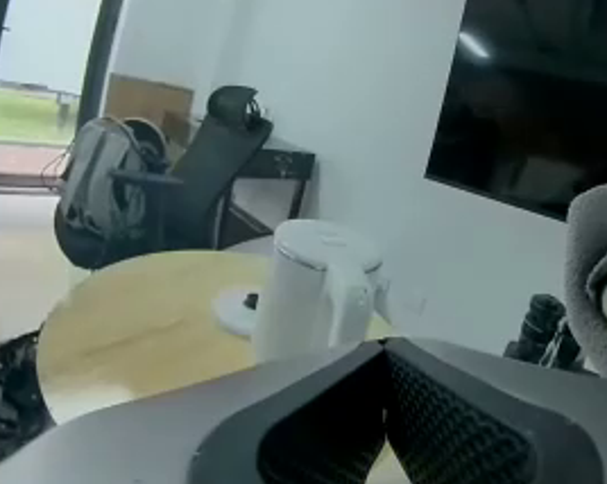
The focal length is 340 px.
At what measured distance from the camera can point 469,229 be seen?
1179 millimetres

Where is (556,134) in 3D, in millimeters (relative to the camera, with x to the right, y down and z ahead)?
(541, -212, 584)

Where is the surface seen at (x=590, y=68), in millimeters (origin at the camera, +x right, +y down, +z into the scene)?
(597, -340, 494)

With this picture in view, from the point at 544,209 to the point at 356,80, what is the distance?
1126 millimetres

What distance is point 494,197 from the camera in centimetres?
71.1

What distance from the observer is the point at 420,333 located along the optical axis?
1.40 m

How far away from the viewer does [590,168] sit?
1.805ft

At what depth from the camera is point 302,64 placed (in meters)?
1.72

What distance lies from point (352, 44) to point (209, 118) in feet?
2.54

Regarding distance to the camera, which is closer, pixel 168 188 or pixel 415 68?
pixel 168 188

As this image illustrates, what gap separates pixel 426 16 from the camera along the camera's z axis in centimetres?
114.9

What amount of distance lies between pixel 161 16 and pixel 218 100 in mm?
1262

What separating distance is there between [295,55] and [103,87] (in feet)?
4.75

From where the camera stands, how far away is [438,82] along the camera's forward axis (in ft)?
3.84

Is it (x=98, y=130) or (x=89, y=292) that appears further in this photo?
(x=98, y=130)

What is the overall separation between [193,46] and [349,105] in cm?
144.2

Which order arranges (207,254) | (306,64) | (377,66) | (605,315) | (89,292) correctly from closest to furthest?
(605,315) < (89,292) < (207,254) < (377,66) < (306,64)

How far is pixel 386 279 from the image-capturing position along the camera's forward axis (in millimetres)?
1497

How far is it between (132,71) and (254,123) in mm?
1424

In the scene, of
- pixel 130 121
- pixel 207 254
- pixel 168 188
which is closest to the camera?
pixel 207 254

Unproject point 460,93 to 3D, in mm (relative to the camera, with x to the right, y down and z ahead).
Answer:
(379, -353, 713)

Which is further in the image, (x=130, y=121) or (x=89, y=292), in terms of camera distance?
(x=130, y=121)

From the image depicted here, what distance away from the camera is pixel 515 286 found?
108.3cm
